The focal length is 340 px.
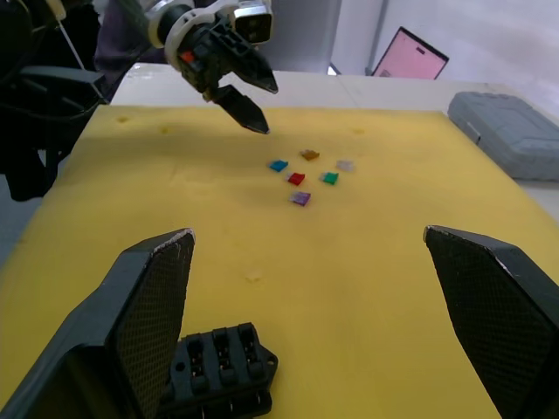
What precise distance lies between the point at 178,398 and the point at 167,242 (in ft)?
0.430

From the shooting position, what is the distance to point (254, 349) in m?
0.202

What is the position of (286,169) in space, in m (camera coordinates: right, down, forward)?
(0.004, -0.044, 0.394)

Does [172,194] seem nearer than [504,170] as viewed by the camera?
Yes

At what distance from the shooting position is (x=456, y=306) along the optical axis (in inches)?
3.45

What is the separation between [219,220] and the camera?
1.040 feet

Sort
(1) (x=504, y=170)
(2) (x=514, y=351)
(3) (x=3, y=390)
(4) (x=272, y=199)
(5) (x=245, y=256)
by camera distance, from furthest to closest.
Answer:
(1) (x=504, y=170) > (4) (x=272, y=199) > (5) (x=245, y=256) > (3) (x=3, y=390) > (2) (x=514, y=351)

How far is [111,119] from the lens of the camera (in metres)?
0.446

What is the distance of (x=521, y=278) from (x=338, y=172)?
0.340 metres

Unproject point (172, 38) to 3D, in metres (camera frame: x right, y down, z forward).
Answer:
(-0.111, -0.169, 0.340)

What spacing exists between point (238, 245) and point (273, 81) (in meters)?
0.155

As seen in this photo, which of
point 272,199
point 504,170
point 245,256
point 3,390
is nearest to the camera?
point 3,390

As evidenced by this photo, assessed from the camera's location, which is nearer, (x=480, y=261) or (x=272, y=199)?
(x=480, y=261)

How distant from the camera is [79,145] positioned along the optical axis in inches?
15.37

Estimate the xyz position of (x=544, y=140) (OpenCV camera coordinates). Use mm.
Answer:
(379, -98, 497)

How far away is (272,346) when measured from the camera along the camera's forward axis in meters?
0.228

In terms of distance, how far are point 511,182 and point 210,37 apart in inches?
15.62

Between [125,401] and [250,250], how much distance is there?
0.232 m

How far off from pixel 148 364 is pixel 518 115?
26.04 inches

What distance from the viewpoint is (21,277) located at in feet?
0.822

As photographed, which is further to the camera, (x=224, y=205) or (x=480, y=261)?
(x=224, y=205)

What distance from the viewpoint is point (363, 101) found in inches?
24.10

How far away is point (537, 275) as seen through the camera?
6.7 centimetres
